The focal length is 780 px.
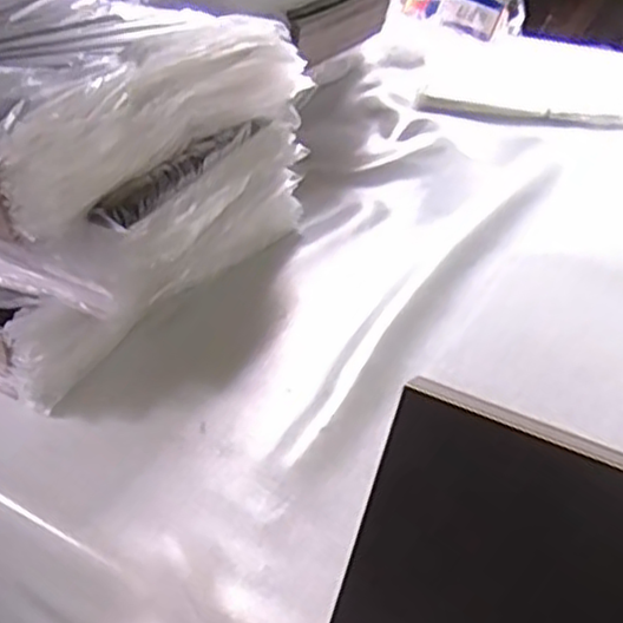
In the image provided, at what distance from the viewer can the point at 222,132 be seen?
71.0 centimetres

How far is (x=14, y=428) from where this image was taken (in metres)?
0.572

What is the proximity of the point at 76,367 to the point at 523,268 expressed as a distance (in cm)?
44.8

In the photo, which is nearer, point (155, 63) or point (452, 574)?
point (452, 574)

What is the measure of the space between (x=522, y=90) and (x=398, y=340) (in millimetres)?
601

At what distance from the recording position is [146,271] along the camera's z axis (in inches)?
22.97

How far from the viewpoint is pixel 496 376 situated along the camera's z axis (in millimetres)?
673

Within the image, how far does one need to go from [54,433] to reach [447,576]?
319 mm

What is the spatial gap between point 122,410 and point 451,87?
29.68 inches

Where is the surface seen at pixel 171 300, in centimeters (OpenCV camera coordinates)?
(-12.6, -1.0, 70.2)

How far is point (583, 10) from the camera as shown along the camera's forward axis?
8.035 ft

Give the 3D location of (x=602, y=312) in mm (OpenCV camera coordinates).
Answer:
(259, 4, 754)

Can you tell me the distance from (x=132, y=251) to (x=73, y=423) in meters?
0.139

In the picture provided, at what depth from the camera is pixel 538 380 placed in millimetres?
674

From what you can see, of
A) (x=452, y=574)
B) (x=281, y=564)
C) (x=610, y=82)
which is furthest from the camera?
(x=610, y=82)

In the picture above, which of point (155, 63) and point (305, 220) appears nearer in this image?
point (155, 63)

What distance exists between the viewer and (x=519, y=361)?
69.0 cm

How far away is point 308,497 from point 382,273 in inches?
12.48

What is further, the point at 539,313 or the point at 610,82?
the point at 610,82

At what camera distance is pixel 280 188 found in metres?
0.805

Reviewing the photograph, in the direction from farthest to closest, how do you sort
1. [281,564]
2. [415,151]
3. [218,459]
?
[415,151] → [218,459] → [281,564]

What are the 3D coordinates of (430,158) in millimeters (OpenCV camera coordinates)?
(143, -185, 1043)

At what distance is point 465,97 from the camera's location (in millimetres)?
1130
